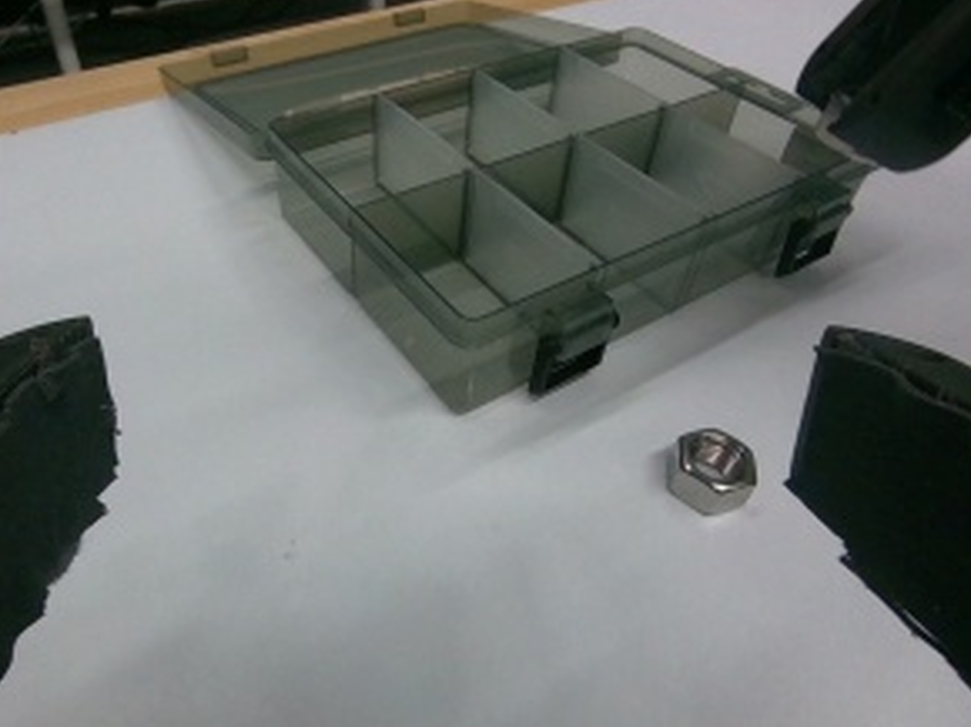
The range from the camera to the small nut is 19.7cm.
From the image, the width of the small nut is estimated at 2.3cm.
